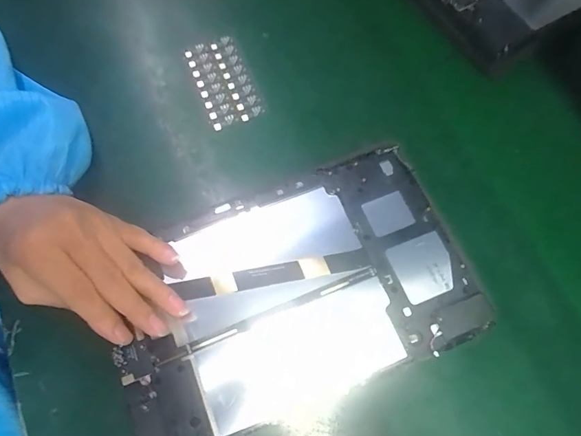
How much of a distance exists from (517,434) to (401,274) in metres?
0.132

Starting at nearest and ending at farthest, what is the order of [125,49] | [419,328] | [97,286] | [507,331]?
[97,286]
[419,328]
[507,331]
[125,49]

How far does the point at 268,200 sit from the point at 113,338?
14.0 cm

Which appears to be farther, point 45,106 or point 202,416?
point 45,106

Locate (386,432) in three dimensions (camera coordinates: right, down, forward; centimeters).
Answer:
(6.3, 14.3, 26.8)

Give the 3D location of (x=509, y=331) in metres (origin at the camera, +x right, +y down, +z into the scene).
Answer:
(0.160, 0.083, 0.302)

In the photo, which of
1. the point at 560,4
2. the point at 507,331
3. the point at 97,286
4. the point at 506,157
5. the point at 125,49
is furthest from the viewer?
the point at 125,49

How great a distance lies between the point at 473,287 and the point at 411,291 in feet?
0.141

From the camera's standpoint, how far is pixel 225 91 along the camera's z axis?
0.366m

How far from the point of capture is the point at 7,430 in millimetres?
280

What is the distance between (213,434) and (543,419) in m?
0.224

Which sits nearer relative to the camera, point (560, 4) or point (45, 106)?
point (45, 106)

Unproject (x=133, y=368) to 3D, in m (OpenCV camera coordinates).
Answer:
(-0.100, 0.097, 0.254)

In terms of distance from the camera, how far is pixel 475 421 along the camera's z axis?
28.0cm

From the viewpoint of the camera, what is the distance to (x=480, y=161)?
0.353 metres

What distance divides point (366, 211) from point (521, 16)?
0.253 meters

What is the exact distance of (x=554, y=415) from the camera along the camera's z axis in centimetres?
28.3

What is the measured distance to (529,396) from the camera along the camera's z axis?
28.8cm

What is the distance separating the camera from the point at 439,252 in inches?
11.51

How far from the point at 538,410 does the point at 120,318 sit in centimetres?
28.8

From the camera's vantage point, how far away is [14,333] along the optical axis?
28.3cm

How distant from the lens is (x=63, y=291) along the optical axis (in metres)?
0.239
